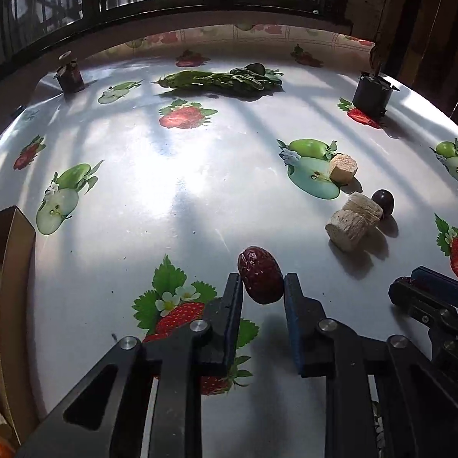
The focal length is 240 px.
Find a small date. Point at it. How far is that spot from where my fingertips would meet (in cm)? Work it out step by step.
Where the fingertips would meet: at (262, 279), depth ≈ 13.1 cm
Small date: at (259, 268), depth ≈ 11.6 cm
Ahead = object depth − fingertip depth = 11.6 − 13.1 = -1.5 cm
Right of the fingertips ≈ -0.2 cm
Down from the fingertips ≈ -1.0 cm
Total distance = √(ahead² + right² + down²) = √((-1.5)² + (-0.2)² + (-1.0)²) = 1.8 cm
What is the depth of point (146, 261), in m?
0.15
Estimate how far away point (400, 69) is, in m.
0.95
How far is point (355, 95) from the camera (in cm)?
32.7
